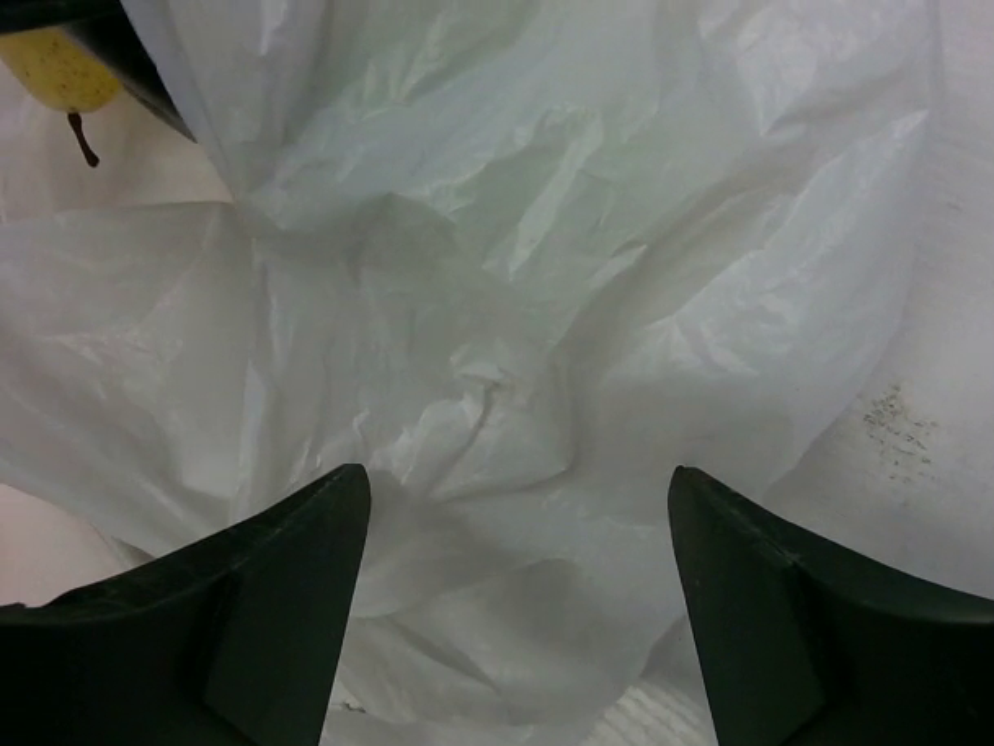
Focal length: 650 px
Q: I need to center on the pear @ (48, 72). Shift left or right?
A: Going by the photo, left.
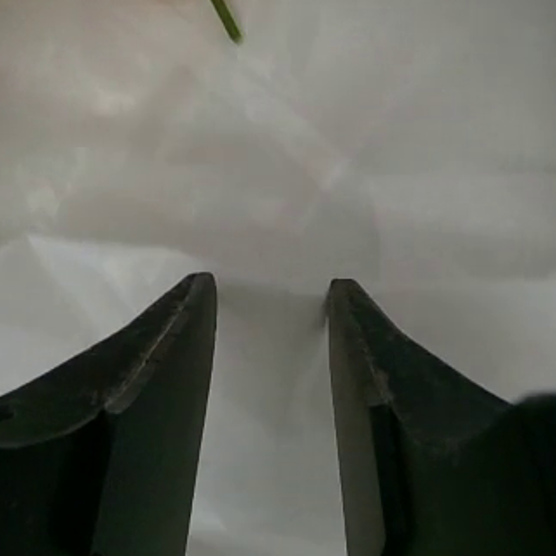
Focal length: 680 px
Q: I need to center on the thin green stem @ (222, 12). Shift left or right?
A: Going by the photo, left.
